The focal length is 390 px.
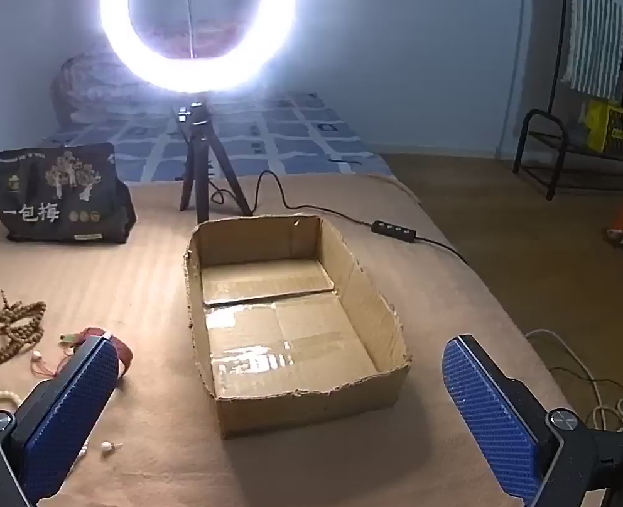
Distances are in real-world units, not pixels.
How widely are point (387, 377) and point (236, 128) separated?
0.95 m

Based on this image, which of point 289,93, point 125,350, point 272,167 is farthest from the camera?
point 289,93

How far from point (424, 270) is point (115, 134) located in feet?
3.10

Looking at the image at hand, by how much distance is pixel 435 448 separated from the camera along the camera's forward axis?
0.29m

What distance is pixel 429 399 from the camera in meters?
0.34

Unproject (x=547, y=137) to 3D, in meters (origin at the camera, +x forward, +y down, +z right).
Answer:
(1.650, -0.562, 1.220)

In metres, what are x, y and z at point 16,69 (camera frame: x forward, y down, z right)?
(0.762, -0.509, -0.829)

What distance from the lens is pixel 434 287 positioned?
1.592 ft

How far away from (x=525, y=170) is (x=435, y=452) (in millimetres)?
1948

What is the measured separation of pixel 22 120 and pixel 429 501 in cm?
125.0

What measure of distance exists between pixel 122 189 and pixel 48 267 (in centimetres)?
15.7

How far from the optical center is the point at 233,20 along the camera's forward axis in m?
0.41

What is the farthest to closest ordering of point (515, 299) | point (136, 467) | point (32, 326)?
1. point (515, 299)
2. point (32, 326)
3. point (136, 467)

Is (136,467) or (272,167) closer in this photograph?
(136,467)

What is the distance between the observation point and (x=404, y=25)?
61.56 inches

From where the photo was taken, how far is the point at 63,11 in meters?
0.96

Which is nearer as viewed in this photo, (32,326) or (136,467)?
(136,467)

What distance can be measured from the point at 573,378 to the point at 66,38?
1.88 metres

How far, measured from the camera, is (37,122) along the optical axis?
93.9 centimetres

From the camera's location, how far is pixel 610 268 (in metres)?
1.13

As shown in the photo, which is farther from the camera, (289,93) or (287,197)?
(289,93)

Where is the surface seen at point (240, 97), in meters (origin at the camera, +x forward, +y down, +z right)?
(1.217, -0.526, -0.237)

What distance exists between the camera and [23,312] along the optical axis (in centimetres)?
36.7
